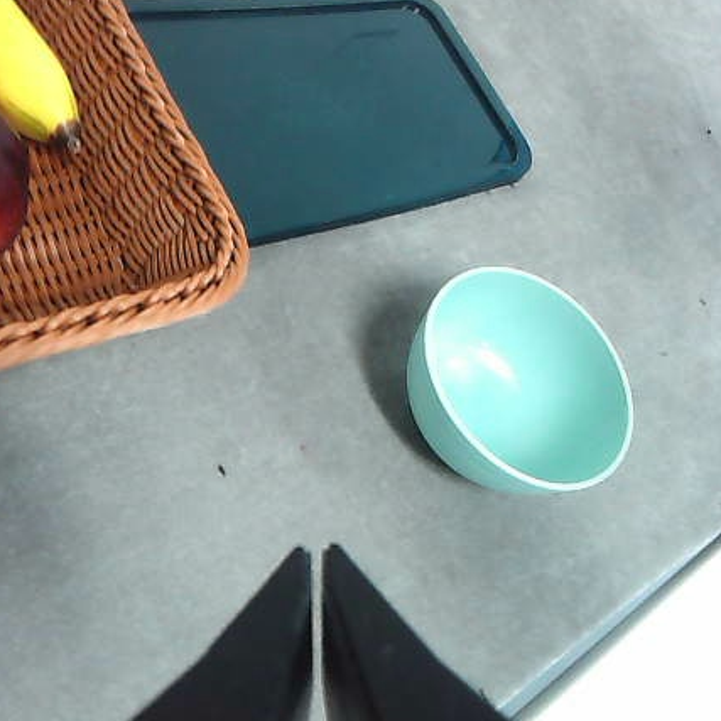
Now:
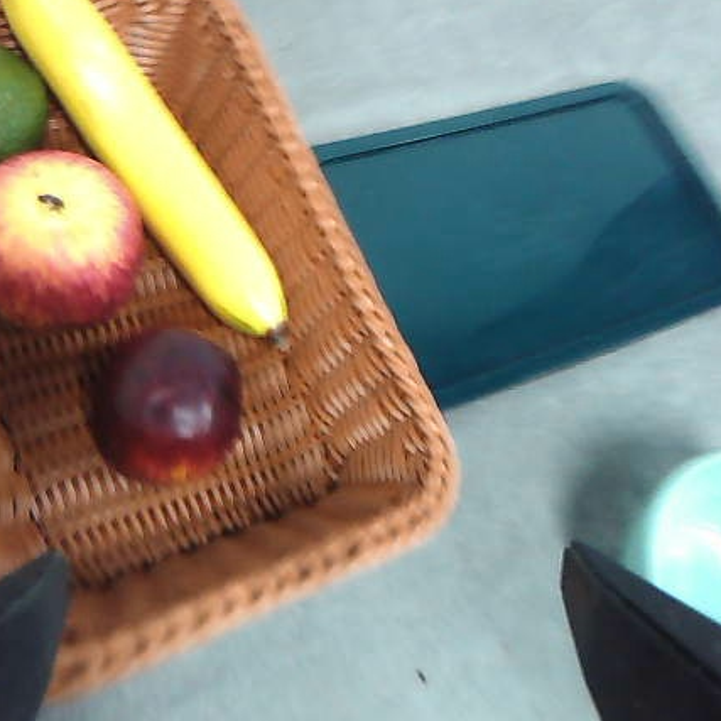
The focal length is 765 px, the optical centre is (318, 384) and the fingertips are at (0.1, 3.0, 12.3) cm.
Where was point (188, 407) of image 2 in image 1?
out of view
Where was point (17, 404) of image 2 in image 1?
out of view
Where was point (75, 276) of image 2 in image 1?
out of view
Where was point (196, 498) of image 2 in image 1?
out of view
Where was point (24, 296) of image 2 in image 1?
out of view
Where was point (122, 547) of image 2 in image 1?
out of view
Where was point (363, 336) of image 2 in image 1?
[156, 135]
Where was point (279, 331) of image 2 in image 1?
[70, 130]
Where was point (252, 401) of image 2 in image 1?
[45, 211]
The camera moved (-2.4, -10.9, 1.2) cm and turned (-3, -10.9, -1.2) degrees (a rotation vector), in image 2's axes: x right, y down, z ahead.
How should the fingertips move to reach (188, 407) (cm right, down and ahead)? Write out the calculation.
Match in image 1: out of view, so can't triangulate
Depth ≈ 28.6 cm
Right of the camera = (x − centre x) × depth ÷ focal length = (188 − 318) × 28.6 ÷ 765 = -4.9 cm
Down from the camera = (y − centre y) × depth ÷ focal length = (407 − 384) × 28.6 ÷ 765 = 0.9 cm
From the fingertips = (right, down, depth) − fingertips = (-4.9, 0.9, 28.6) − (0.1, 3.0, 12.3) = (-5.0, -2.1, 16.3) cm
Would the fingertips close on that exact spot? no
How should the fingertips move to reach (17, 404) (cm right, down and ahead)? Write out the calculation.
Match in image 1: out of view, so can't triangulate
Depth ≈ 32.9 cm
Right of the camera = (x − centre x) × depth ÷ focal length = (17 − 318) × 32.9 ÷ 765 = -12.9 cm
Down from the camera = (y − centre y) × depth ÷ focal length = (404 − 384) × 32.9 ÷ 765 = 0.9 cm
From the fingertips = (right, down, depth) − fingertips = (-12.9, 0.9, 32.9) − (0.1, 3.0, 12.3) = (-13.0, -2.1, 20.6) cm
Would the fingertips close on that exact spot? no
